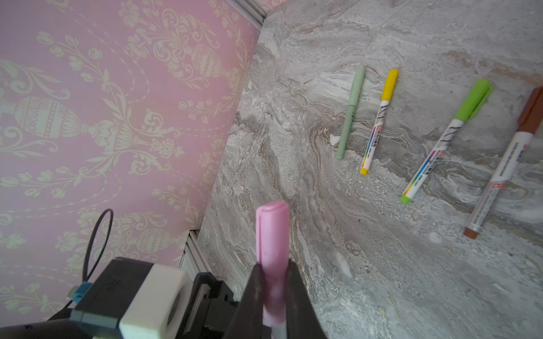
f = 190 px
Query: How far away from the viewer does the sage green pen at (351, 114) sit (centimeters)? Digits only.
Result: 29.7
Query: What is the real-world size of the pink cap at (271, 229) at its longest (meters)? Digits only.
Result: 0.056
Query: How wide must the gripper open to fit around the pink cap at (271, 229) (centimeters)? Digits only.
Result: 1.3
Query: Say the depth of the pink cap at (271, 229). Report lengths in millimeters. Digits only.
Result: 81
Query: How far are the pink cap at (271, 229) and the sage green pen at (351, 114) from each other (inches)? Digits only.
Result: 10.5
